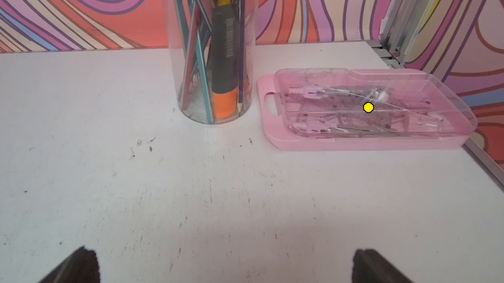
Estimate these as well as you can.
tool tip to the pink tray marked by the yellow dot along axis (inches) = 8
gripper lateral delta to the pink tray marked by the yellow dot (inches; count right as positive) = 6
